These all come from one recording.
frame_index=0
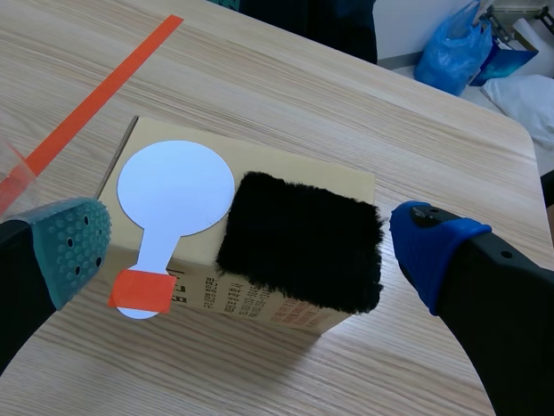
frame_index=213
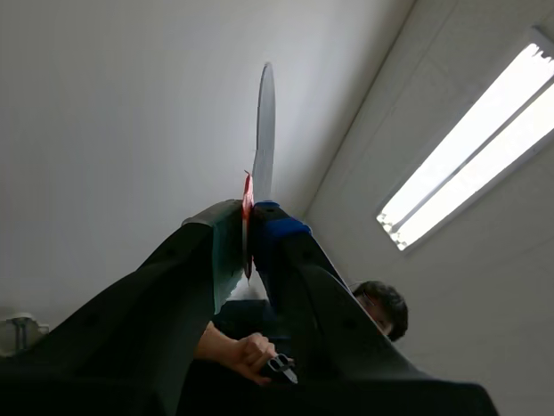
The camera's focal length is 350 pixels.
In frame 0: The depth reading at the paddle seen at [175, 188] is 21.7 cm.
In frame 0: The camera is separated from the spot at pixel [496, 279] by 7.3 cm.
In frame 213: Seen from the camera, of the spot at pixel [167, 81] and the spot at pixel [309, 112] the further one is the spot at pixel [309, 112].
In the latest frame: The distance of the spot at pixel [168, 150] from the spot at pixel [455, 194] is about 115.5 cm.
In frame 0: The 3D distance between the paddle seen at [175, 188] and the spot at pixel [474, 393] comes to 29.4 cm.
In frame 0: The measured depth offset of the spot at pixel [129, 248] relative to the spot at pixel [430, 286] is 9.9 cm.
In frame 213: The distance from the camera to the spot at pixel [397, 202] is 171.0 cm.
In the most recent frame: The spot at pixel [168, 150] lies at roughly 136.7 cm from the camera.
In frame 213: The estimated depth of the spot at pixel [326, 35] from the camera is 122.5 cm.
